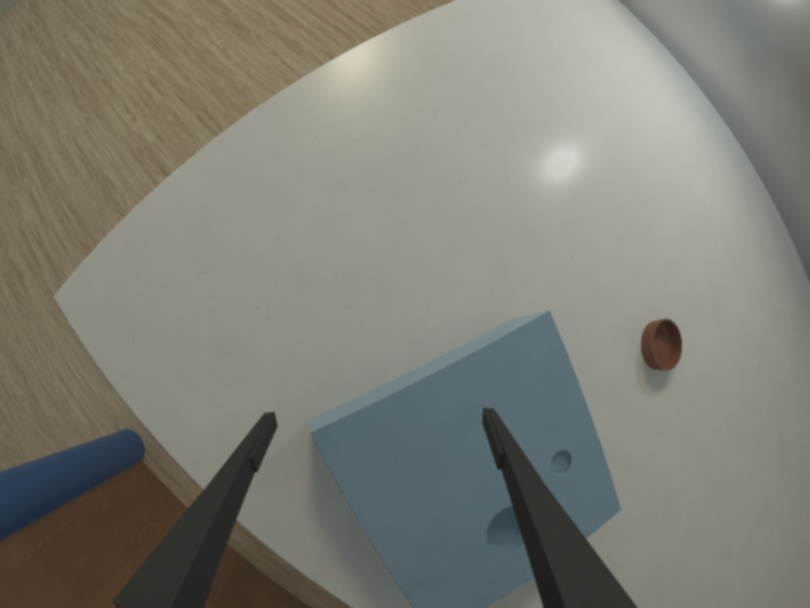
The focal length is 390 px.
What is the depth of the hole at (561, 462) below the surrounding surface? 5 millimetres
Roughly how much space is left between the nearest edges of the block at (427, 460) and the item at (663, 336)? 121 millimetres
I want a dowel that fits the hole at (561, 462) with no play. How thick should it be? 19 millimetres
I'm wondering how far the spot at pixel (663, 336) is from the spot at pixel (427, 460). 290 millimetres
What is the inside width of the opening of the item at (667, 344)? 49 millimetres
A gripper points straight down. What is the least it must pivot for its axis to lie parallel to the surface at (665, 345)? 89 deg
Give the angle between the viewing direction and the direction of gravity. 15 deg
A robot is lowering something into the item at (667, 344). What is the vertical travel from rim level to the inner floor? 13 millimetres
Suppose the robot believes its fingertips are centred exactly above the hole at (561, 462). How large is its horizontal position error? 151 millimetres
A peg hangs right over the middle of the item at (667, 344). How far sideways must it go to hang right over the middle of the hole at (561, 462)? 185 millimetres
